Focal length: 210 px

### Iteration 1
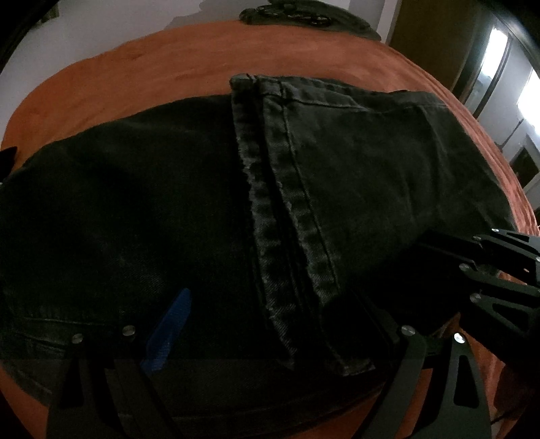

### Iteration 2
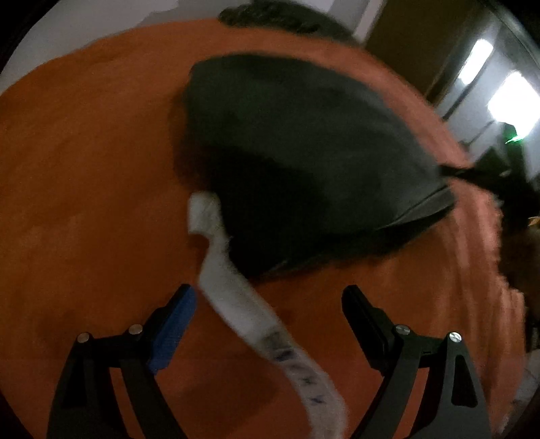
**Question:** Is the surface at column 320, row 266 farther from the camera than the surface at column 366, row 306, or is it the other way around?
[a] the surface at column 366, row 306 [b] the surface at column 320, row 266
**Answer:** [b]

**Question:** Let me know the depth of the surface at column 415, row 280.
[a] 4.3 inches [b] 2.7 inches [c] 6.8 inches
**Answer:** [c]

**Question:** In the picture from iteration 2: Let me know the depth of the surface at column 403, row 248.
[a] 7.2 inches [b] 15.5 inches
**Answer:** [a]

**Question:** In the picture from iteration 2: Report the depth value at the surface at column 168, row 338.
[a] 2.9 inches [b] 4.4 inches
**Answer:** [a]

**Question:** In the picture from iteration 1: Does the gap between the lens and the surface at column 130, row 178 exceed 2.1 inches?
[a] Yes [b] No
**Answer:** [a]

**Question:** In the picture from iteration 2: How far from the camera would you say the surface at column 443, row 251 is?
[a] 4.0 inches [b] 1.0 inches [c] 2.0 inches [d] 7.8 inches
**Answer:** [d]

